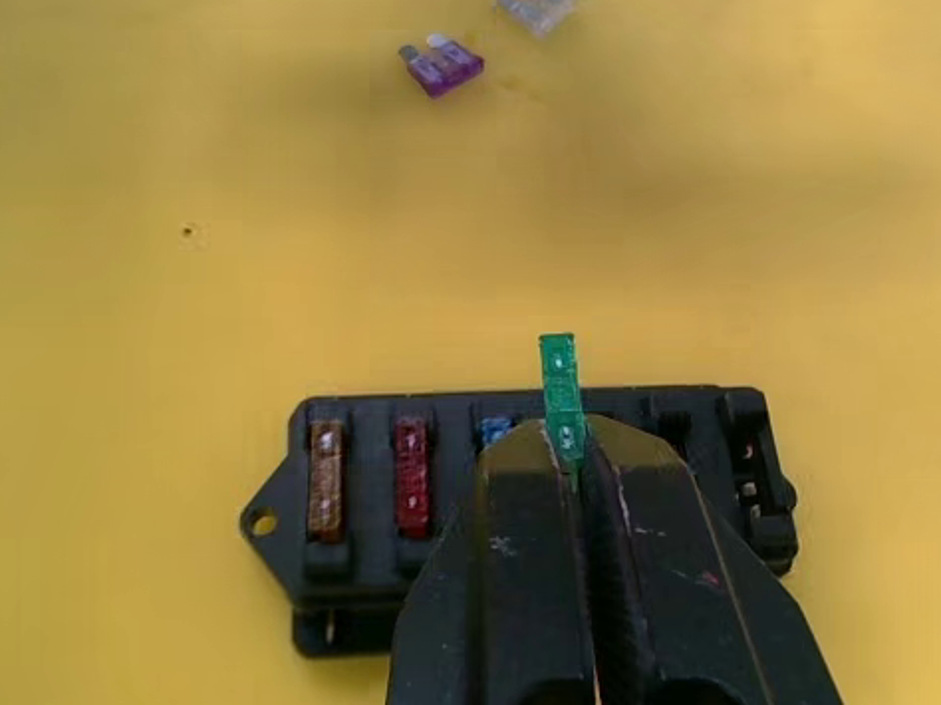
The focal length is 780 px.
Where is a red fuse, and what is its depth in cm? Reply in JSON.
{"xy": [409, 429], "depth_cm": 13.3}
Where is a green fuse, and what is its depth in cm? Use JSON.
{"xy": [564, 418], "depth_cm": 9.3}
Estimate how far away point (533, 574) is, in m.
0.065
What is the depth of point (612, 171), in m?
0.195
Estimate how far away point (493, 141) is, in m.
0.194
